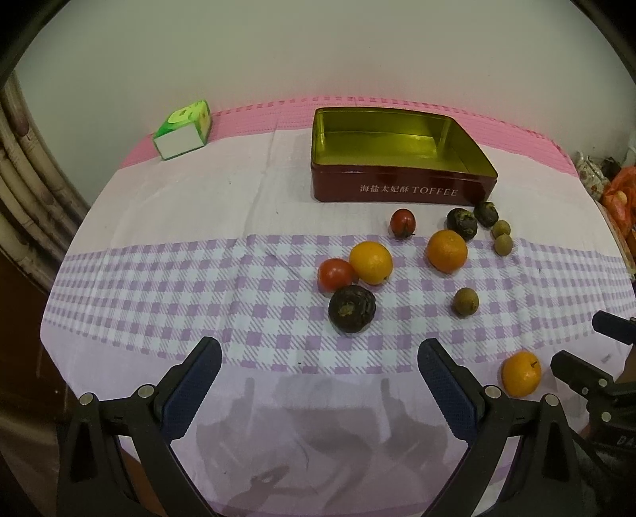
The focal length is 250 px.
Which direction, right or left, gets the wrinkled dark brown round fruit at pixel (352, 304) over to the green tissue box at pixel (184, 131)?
Left

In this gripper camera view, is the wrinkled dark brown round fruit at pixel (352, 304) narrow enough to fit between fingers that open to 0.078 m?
Yes

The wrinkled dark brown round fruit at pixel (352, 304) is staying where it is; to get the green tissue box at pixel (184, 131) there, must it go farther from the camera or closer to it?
Closer

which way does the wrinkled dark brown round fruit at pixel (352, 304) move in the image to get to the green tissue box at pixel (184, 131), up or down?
Up

